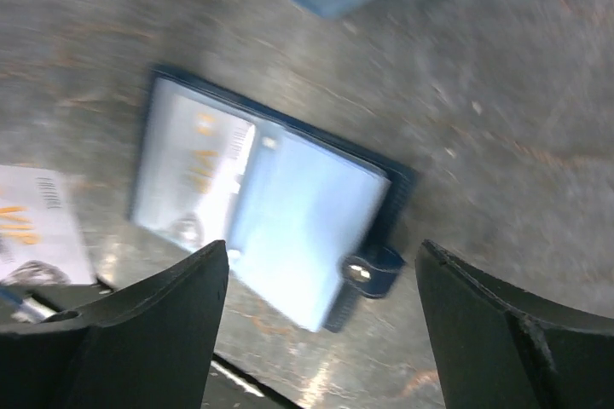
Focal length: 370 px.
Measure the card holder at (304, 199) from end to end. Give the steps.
Real size ≈ 16.5 cm
Opposite edges: (141, 155), (401, 266)
Size in pixels = sqrt((401 - 141)^2 + (266 - 155)^2) = 283 px
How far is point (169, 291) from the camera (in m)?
0.092
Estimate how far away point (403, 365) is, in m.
0.219
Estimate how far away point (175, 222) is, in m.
0.222
